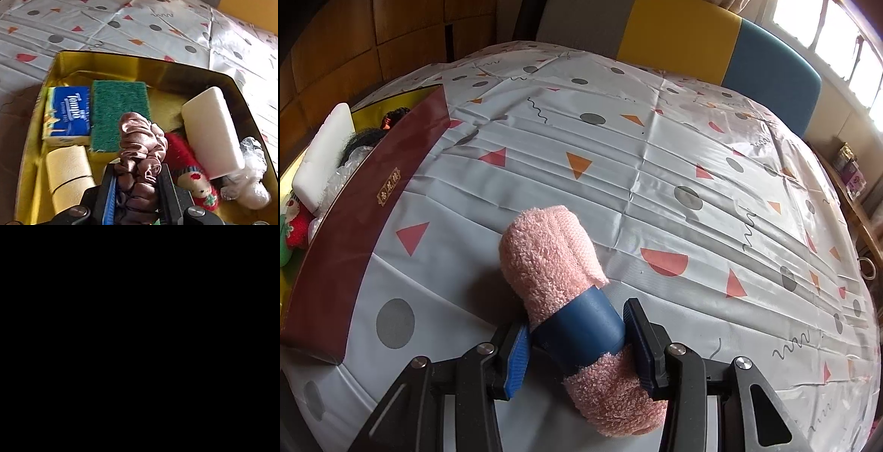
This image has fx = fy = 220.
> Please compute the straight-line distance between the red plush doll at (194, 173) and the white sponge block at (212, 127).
about 54mm
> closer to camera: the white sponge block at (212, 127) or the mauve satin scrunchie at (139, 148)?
the mauve satin scrunchie
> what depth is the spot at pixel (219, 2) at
about 863mm
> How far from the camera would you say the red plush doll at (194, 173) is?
about 202mm
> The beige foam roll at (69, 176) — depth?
about 190mm
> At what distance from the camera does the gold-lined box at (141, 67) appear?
about 318mm
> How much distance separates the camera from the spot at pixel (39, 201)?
about 194mm
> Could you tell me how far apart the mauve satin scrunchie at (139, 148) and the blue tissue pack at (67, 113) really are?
about 154mm
